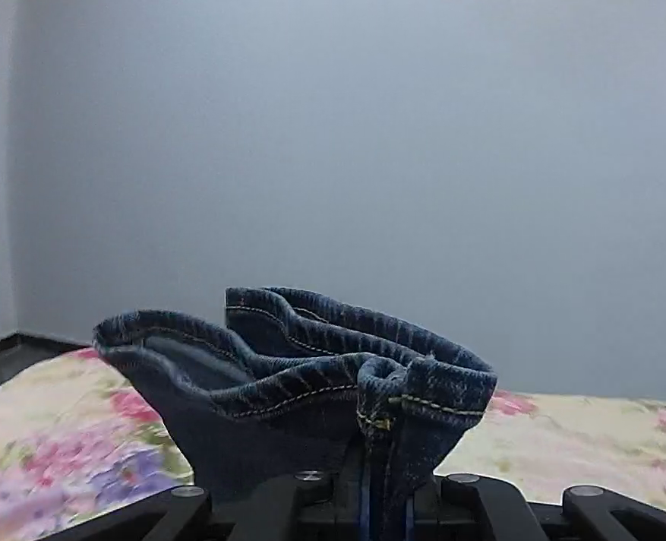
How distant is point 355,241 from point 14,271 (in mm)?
1833

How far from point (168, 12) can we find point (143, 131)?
1.688 feet

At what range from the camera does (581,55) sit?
5.538 ft

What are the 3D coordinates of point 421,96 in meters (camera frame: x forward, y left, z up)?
(1.880, -0.296, 0.604)

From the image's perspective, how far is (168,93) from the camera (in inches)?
85.82

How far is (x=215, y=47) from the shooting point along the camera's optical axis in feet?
6.84

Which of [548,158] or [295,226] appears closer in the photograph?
[548,158]

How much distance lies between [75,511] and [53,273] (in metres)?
2.30

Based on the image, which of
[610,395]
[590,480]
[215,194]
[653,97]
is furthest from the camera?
[215,194]

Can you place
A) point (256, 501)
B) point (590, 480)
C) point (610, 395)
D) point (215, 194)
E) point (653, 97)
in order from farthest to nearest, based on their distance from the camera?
1. point (215, 194)
2. point (610, 395)
3. point (653, 97)
4. point (590, 480)
5. point (256, 501)

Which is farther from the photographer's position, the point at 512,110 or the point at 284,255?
the point at 284,255

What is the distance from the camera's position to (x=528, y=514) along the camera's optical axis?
0.273ft

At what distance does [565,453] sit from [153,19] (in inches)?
88.38

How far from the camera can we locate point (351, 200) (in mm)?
2021

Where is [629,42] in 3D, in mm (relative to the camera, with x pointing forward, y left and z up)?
(1626, -980, 804)

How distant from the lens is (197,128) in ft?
7.10

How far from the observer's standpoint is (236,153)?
6.991ft

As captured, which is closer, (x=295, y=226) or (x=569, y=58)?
(x=569, y=58)

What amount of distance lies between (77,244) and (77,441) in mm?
2021

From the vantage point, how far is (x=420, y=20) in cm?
183.4

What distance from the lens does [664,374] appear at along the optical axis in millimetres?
1779

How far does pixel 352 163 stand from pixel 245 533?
1.96 meters

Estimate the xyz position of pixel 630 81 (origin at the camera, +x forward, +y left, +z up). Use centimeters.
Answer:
(165.0, -98.4, 66.2)
